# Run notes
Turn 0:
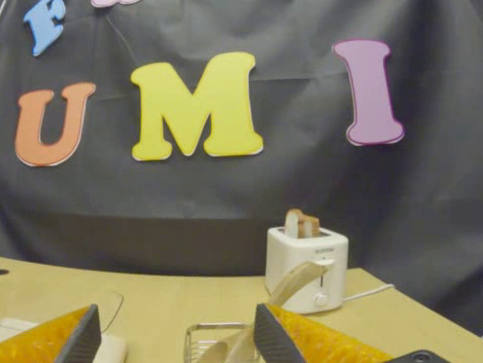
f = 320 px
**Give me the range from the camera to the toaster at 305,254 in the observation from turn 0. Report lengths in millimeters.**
552

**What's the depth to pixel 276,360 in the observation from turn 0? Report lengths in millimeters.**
109

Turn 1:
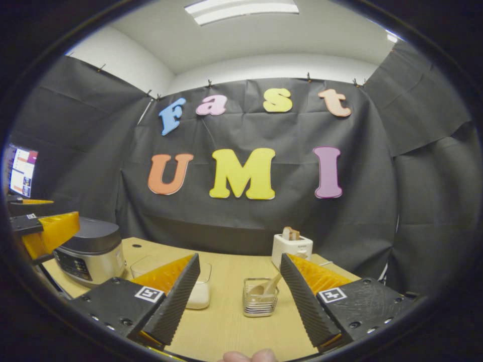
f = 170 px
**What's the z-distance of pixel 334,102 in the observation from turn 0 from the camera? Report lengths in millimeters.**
765

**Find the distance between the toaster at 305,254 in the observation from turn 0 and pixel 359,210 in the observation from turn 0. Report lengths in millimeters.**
291

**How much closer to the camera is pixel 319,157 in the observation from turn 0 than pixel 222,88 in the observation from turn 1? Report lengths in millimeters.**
431

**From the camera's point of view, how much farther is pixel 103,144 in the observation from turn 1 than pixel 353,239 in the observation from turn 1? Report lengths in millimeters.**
202

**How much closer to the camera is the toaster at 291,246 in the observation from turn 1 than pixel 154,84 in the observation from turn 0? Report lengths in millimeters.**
304

